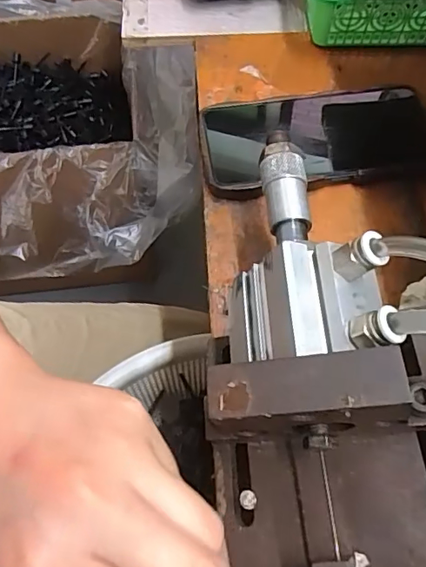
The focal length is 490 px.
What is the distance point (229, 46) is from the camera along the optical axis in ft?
1.304

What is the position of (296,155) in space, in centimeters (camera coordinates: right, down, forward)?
(4.4, -7.1, 25.8)

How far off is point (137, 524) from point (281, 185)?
0.167 metres

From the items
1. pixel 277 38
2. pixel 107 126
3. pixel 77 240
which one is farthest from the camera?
pixel 107 126

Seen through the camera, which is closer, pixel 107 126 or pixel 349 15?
pixel 349 15

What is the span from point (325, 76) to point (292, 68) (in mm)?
28

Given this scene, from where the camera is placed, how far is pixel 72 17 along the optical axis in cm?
78.7

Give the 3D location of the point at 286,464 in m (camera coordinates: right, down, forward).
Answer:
(0.033, 0.081, 0.239)

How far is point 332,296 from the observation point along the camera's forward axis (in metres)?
0.202

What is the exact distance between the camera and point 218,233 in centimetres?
32.1

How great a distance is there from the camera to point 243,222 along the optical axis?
327 millimetres

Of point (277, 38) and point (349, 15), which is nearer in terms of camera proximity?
point (349, 15)

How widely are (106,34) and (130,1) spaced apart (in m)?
0.446

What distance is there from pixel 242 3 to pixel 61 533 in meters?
0.437

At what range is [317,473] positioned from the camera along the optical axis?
23.5 cm

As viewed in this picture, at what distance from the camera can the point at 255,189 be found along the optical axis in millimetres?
326

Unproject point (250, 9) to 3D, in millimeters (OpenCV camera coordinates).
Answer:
(34, -254, 423)

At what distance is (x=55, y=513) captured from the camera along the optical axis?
149 mm

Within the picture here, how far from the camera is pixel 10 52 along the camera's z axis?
0.835 metres

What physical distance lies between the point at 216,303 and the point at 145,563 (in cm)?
16.4

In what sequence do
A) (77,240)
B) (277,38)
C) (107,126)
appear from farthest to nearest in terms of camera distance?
(107,126)
(77,240)
(277,38)

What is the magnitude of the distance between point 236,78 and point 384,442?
0.287m
